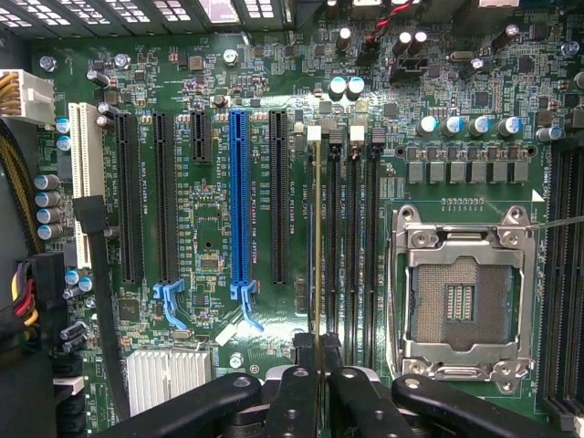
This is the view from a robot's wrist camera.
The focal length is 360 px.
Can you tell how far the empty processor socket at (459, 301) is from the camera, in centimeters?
Approx. 18.9 cm
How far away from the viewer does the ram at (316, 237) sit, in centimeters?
Approx. 18.3 cm
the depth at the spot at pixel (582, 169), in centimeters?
Approx. 17.8 cm
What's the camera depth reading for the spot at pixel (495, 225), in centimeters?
Approx. 18.5 cm
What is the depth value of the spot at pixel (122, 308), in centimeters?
Approx. 20.4 cm
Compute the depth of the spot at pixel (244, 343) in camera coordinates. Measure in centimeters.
Approx. 20.1 cm
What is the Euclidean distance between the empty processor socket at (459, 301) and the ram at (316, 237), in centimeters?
Approx. 8.4 cm
